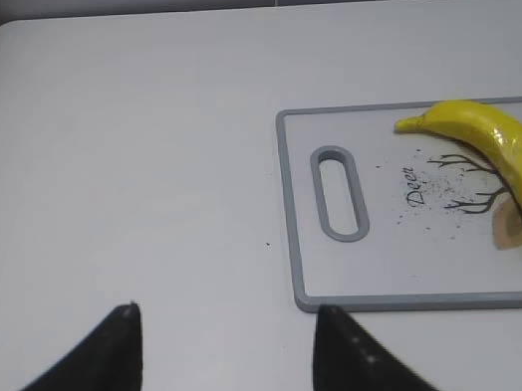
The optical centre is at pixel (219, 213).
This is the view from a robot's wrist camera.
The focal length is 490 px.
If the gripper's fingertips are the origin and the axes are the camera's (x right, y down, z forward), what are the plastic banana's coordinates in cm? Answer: (22.5, -11.2, 32.1)
